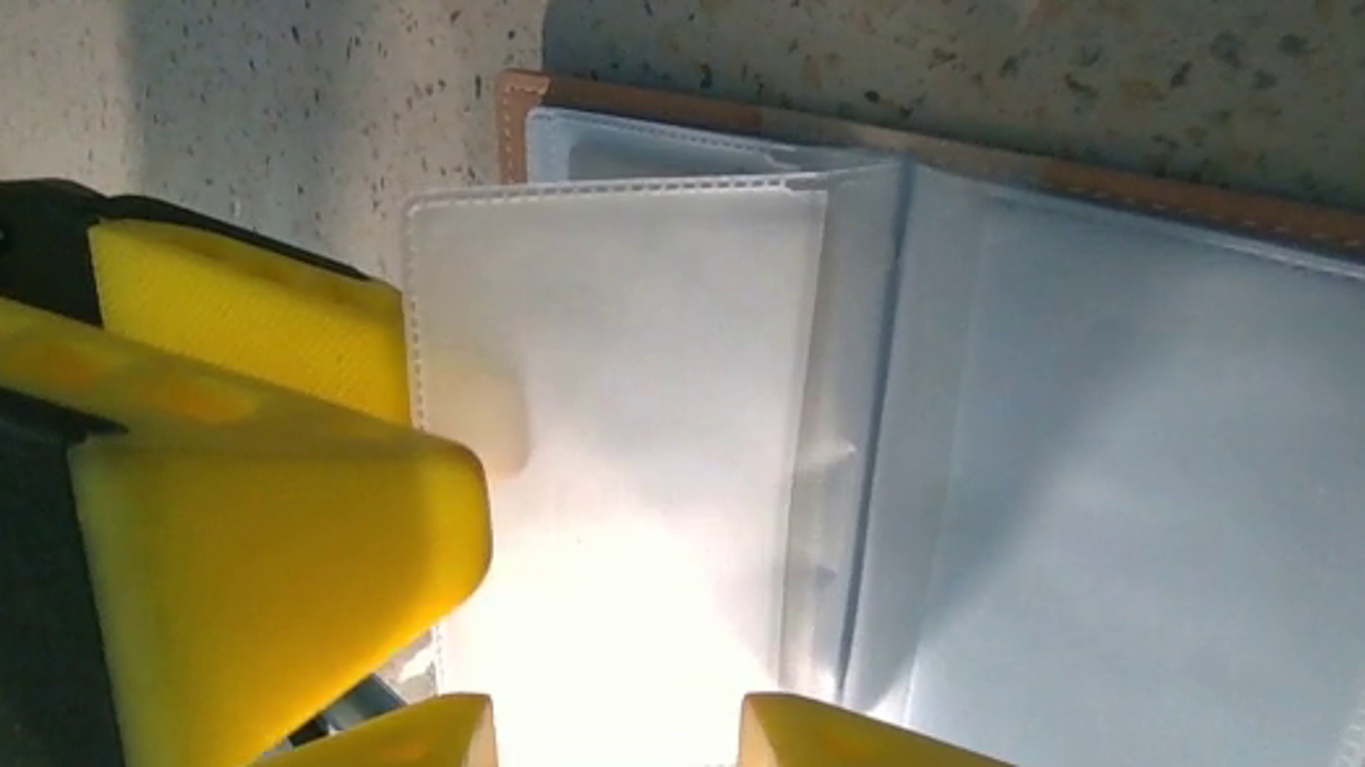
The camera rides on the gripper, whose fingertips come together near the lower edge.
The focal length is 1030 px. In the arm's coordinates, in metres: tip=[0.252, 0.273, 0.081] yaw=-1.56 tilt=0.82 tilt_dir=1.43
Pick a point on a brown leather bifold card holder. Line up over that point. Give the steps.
Brown leather bifold card holder: pixel (1068, 460)
Going straight down, the gripper lands at: (964, 516)
Offset right in the image ≈ 0.012 m
Offset up in the image ≈ 0.012 m
Image right, in the arm's axes = (cos(yaw), sin(yaw)) = (cos(-1.56), sin(-1.56)) = (0.011, -1.000)
Image up, in the arm's axes = (-sin(yaw), cos(yaw)) = (1.000, 0.011)
Move = offset right * image right + offset up * image up = 0.012 * (0.011, -1.000) + 0.012 * (1.000, 0.011) = (0.012, -0.012) m
Goal = tip + move = (0.252, 0.273) + (0.012, -0.012) = (0.264, 0.261) m
Length of the move = sqrt(0.012^2 + (-0.012)^2) = 0.017 m
Lined up already (within 0.02 m)? 0.017 < 0.02, so yes
